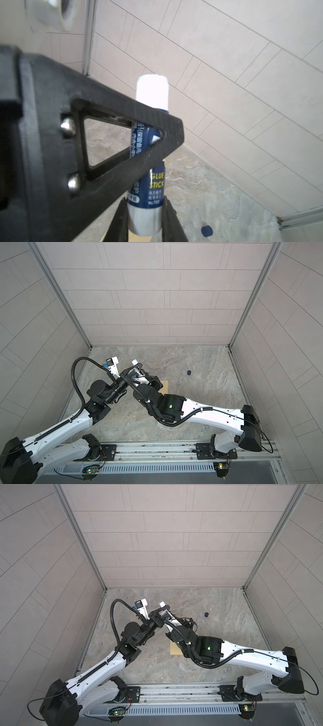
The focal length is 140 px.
[request] Camera-to-blue glue stick at <156, 182> range, in inches? No need to be exact.
[reply] The blue glue stick at <156, 182> sits about 3 in away.
[request] How far above or below the gripper's pointing line is the blue glue stick at <156, 182> in the wrist camera image, in inches? No need to be exact.
[reply] Target offset 1 in up.
